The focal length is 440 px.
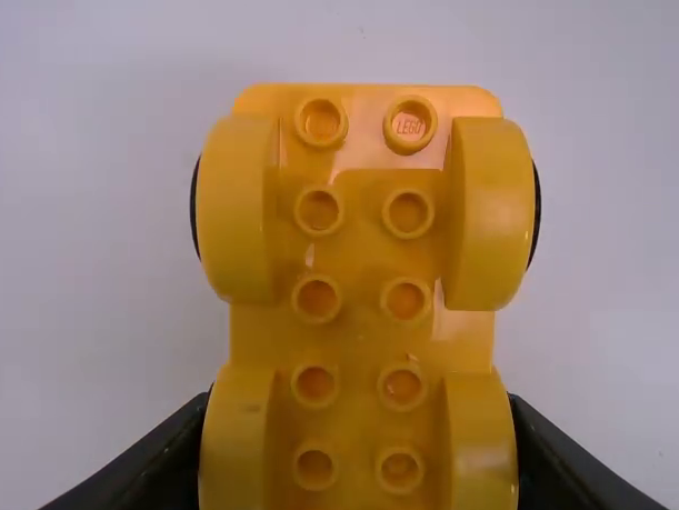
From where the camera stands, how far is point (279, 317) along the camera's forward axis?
0.277 ft

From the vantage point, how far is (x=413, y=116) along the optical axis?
0.081 meters

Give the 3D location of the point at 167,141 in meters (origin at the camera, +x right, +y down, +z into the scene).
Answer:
(-0.057, -0.037, 0.145)

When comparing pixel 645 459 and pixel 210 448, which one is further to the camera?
pixel 645 459

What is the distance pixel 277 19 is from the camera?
0.463 feet

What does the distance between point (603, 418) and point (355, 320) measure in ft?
0.383

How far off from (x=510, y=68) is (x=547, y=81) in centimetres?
1.3

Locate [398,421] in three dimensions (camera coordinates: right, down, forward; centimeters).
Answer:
(1.1, 3.2, 8.2)

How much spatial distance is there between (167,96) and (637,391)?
0.615ft

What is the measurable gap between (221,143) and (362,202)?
0.027 m

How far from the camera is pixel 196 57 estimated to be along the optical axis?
0.469 feet

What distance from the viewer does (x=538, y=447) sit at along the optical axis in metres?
0.070

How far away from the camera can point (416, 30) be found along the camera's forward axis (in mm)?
140

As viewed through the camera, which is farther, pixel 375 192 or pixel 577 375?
pixel 577 375

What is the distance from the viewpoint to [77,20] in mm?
144

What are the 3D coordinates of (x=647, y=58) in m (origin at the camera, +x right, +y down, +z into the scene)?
(0.100, -0.064, 0.138)

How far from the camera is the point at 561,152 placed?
0.461 ft

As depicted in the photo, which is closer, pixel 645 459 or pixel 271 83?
pixel 271 83

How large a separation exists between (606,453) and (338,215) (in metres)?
0.138

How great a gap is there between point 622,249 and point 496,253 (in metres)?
0.098

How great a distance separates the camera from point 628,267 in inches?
5.59
